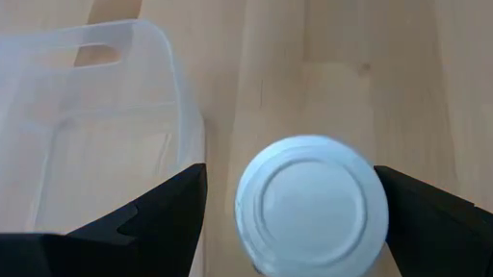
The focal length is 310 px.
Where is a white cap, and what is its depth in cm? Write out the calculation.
Location: (313, 211)
Edge pixels: (235, 214), (388, 214)
Size in pixels = 388 − 235 = 153 px
True size ≈ 4.4 cm
Distance from the camera = focal length × true size / size in pixels = 310 × 4.4 / 153 = 8.9 cm
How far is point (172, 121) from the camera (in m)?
0.222
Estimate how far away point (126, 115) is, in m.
0.230
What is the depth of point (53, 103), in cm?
24.4
